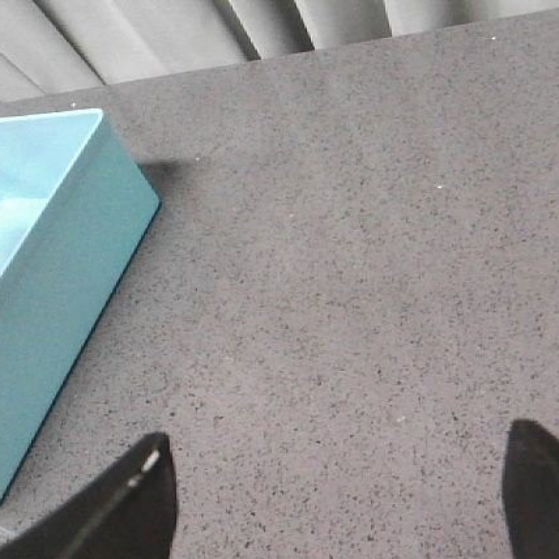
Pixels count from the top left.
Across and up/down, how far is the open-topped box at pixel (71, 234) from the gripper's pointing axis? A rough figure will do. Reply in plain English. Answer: Shift 21 centimeters to the left and 6 centimeters down.
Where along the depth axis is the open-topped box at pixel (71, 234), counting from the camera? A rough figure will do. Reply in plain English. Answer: Looks like 50 centimeters.
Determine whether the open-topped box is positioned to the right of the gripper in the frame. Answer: No
